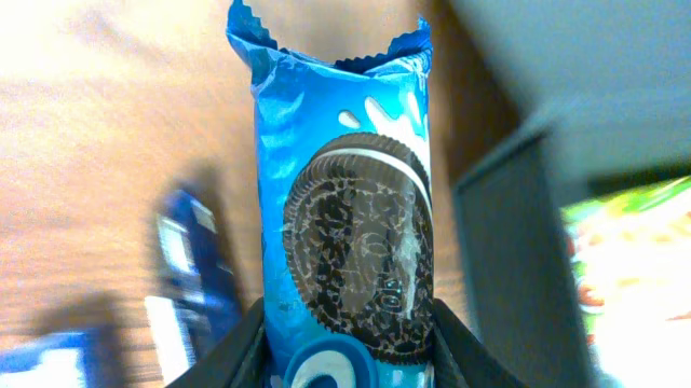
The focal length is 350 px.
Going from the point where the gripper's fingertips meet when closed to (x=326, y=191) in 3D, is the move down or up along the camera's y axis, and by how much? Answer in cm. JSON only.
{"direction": "up", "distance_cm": 3.4}

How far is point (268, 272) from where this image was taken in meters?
0.070

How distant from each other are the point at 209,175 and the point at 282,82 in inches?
4.52

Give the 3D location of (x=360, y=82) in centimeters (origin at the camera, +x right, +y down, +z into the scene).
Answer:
(0.2, -2.3, 7.1)

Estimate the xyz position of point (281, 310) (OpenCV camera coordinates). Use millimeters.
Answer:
(-13, 23, 68)

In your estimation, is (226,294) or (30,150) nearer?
(226,294)

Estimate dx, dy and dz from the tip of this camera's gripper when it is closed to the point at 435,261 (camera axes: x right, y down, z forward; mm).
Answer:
(42, -2, 68)

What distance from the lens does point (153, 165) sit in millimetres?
173

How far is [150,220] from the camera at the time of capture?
16.7 cm

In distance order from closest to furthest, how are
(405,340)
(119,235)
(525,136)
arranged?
(405,340)
(525,136)
(119,235)

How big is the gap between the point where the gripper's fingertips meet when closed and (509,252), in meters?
0.062

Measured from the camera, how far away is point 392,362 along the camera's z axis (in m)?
0.066

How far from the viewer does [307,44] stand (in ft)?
0.609

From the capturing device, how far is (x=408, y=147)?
2.81 inches

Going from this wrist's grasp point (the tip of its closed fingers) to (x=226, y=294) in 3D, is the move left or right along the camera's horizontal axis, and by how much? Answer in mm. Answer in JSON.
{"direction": "left", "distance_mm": 50}

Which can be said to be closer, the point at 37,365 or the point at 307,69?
the point at 307,69

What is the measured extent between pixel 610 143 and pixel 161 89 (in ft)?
0.648

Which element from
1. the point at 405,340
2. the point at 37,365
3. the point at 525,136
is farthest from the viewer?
the point at 37,365

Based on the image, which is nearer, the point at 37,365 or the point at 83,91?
the point at 37,365

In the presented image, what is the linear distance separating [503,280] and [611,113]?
6.3cm

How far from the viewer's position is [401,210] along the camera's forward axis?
0.069 metres

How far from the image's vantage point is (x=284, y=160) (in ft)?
0.230

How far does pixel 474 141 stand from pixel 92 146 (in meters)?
0.192

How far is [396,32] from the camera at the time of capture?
0.614 feet

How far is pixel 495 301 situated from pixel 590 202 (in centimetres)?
6.1

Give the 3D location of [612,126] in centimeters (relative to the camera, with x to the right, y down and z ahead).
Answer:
(7.5, -1.9, 9.8)

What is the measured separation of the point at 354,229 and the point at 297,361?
0.089 ft
